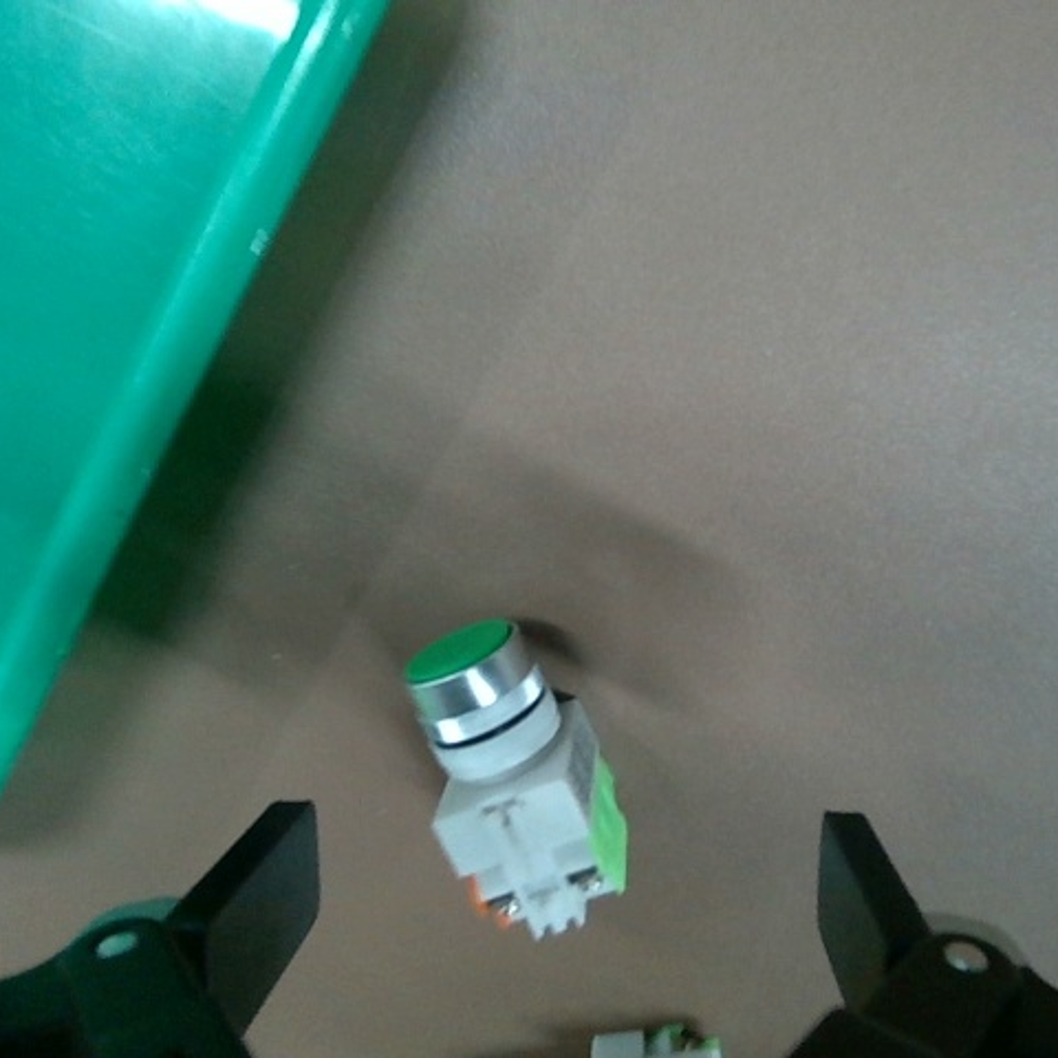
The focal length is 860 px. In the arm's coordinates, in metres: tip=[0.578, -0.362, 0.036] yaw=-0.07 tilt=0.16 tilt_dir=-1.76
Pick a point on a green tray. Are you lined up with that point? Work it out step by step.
Green tray: pixel (111, 148)
Going straight down, the gripper lands at: (572, 850)
Offset right in the image ≈ -0.087 m
Offset up in the image ≈ 0.135 m
Image right, in the arm's axes = (cos(yaw), sin(yaw)) = (cos(-0.07), sin(-0.07)) = (0.998, -0.070)
Image up, in the arm's axes = (-sin(yaw), cos(yaw)) = (0.070, 0.998)
Move = offset right × image right + offset up × image up = -0.087 × (0.998, -0.070) + 0.135 × (0.070, 0.998) = (-0.077, 0.141) m
Target = tip + move = (0.578, -0.362) + (-0.077, 0.141) = (0.501, -0.221) m
Distance to move = √((-0.077)² + 0.141²) = 0.161 m
Lined up (within 0.02 m)? 0.161 ≥ 0.02, so no
